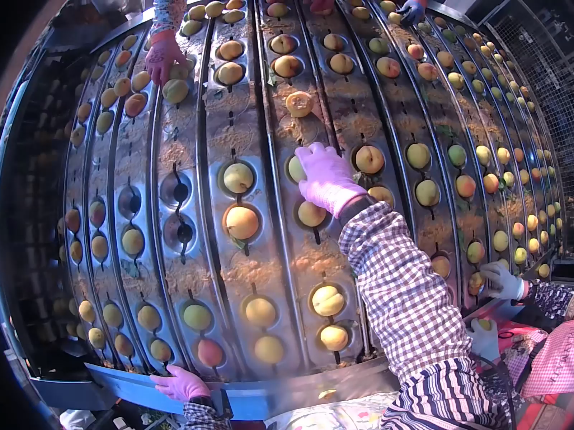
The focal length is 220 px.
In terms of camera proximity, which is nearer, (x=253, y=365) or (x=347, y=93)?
(x=253, y=365)

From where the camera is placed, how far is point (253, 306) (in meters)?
0.402

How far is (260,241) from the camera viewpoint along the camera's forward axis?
0.431 meters

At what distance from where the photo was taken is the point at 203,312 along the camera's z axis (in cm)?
40.7

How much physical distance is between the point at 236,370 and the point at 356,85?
28.67 inches

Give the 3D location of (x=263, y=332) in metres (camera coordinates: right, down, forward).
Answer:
(-0.053, 0.243, 0.410)

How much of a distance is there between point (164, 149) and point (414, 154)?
1.903ft

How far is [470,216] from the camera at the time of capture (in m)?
0.430

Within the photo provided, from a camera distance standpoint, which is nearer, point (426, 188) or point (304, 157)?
point (304, 157)

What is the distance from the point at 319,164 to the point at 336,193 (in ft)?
0.195

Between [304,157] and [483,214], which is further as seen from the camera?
[483,214]

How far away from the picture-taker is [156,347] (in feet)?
1.270

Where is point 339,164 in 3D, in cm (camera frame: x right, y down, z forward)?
(8.6, -8.4, 35.3)

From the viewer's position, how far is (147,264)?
421 millimetres

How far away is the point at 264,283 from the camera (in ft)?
1.384

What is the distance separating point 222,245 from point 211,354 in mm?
246

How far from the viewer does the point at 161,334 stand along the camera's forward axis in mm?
405

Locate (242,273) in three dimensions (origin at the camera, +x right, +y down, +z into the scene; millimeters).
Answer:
(-90, 115, 426)

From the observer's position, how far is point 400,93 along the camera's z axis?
0.461m

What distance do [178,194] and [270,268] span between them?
17.37 inches

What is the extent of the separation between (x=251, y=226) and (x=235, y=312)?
18.5 cm
